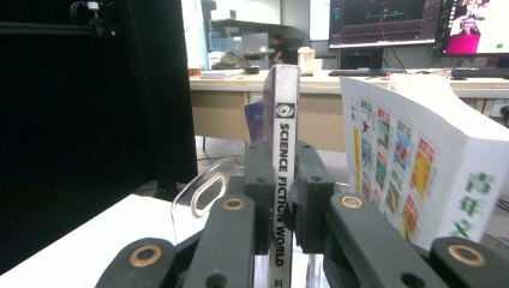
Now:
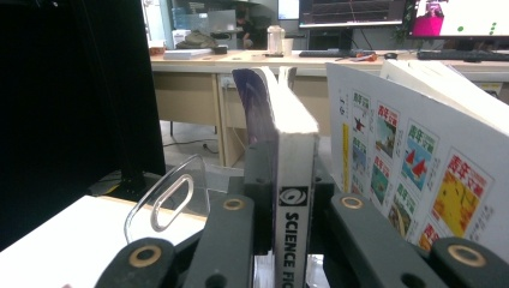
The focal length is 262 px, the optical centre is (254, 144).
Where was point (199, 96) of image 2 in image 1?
[232, 113]
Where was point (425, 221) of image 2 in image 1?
[406, 193]
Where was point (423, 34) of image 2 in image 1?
[458, 52]
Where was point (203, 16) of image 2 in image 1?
[237, 39]
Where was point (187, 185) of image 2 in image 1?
[221, 182]
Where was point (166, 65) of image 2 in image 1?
[202, 84]
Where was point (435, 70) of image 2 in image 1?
[429, 81]
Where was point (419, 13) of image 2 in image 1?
[453, 32]
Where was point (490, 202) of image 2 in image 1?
[436, 164]
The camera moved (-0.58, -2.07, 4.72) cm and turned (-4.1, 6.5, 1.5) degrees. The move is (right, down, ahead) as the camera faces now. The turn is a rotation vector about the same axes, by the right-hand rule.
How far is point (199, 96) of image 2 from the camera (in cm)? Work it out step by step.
Match in image 1: (232, 113)
Lens distortion: small
Corrected for the turn = (232, 113) rotated by (4.1, -6.5, -1.5) degrees = (200, 94)
Shift in y = 94 − 96 = -2 px, too small to triangulate
Depth ≈ 160.1 cm
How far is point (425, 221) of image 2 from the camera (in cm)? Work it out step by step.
Match in image 1: (406, 193)
Lens distortion: small
Corrected for the turn = (406, 193) rotated by (4.1, -6.5, -1.5) degrees = (368, 168)
Shift in x = 368 − 425 = -57 px
Pixels from centre = 368 − 254 = 114 px
Depth = (focal length × move right − pixels from centre × move ahead) ÷ shift = (262 × (-0.58) − 114 × 4.72) ÷ (-57) = (-151.96 − 538.08) ÷ (-57) = -690.04 ÷ (-57) = 12.1 cm
